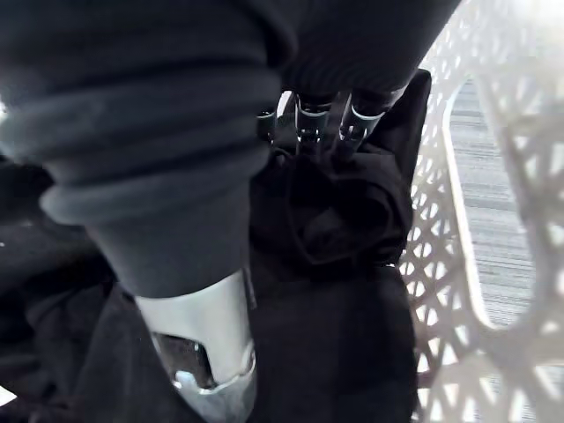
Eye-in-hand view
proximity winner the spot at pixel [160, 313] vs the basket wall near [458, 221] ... spot at pixel [160, 313]
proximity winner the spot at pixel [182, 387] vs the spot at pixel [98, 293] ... spot at pixel [182, 387]
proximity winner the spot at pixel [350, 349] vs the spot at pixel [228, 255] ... spot at pixel [228, 255]
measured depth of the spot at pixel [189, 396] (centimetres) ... 7.8
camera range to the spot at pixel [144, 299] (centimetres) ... 6.5
